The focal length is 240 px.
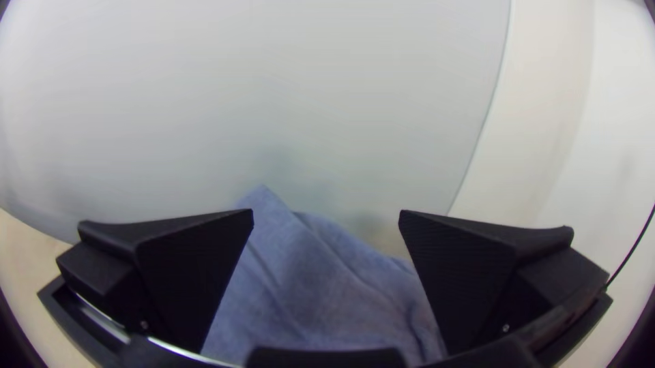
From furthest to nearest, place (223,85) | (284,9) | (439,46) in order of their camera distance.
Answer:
(439,46)
(223,85)
(284,9)

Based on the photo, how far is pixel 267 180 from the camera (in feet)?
1.245

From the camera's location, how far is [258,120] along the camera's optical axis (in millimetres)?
330

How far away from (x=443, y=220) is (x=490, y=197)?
66.6 cm

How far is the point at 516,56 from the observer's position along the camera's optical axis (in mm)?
385

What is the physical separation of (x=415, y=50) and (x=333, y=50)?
14.0 cm

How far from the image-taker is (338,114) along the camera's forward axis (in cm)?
35.8

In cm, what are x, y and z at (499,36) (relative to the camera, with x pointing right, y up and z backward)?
(37.3, 26.1, -35.9)

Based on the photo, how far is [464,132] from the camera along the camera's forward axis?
44.8 cm

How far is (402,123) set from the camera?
39.7cm

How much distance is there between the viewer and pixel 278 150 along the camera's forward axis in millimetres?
361

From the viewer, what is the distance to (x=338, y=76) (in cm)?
33.0

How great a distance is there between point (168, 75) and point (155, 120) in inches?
2.88

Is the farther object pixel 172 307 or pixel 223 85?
pixel 223 85

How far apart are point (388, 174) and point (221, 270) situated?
1.310 feet

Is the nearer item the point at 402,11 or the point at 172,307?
the point at 172,307

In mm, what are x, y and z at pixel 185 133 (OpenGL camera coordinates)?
(-216, 34, -307)

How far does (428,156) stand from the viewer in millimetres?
448

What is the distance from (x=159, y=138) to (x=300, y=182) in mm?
248

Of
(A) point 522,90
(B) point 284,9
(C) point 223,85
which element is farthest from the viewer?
(A) point 522,90

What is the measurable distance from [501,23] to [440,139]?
1.036 feet

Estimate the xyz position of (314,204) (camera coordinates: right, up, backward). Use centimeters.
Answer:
(-2.5, -8.8, -42.3)

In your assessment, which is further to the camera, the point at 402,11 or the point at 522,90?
the point at 522,90
